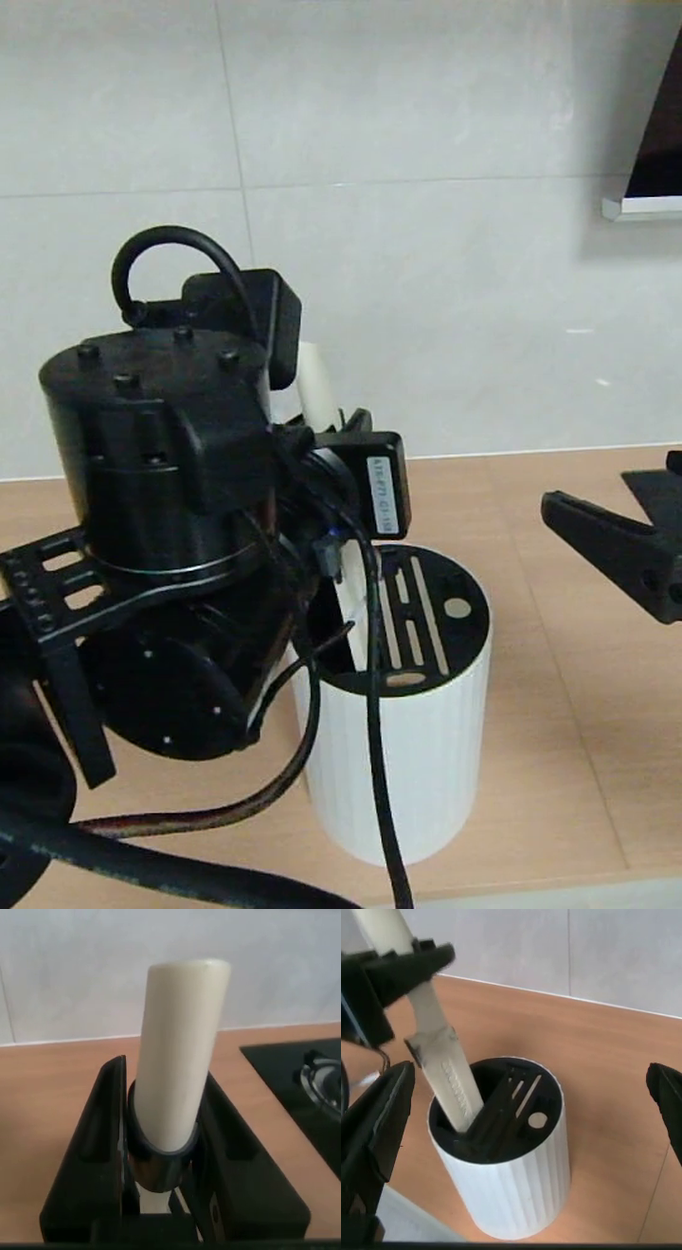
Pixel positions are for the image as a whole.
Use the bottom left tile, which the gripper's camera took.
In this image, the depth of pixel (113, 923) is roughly 53 centimeters.
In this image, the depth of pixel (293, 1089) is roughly 70 centimeters.
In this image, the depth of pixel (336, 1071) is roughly 77 centimeters.
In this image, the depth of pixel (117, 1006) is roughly 65 centimeters.
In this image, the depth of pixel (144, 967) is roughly 61 centimeters.
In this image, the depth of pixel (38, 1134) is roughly 48 centimeters.
